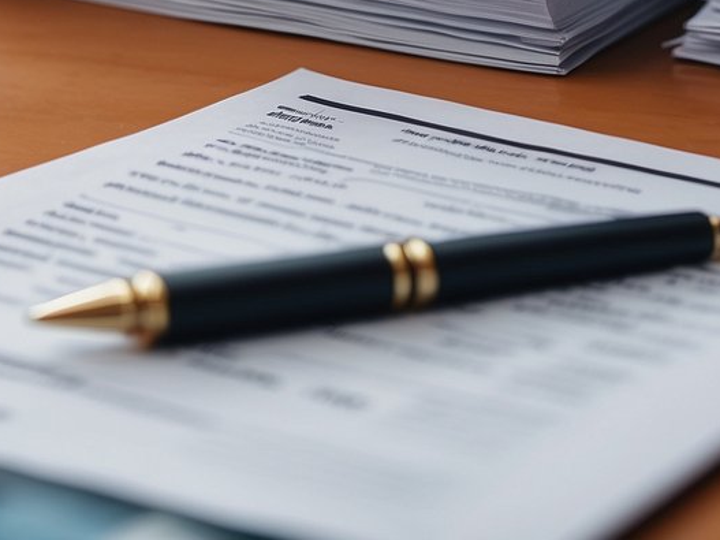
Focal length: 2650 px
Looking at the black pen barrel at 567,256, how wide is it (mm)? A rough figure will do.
11 millimeters.
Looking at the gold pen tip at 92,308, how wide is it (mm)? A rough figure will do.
8 millimeters.
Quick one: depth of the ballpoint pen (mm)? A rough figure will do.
542 millimeters.
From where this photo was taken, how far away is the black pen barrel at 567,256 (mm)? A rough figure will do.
557 millimeters.
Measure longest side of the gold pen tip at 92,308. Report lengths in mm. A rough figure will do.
22 millimeters.
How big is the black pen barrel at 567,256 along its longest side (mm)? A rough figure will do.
58 millimeters.
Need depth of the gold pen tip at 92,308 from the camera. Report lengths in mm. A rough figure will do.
526 millimeters.
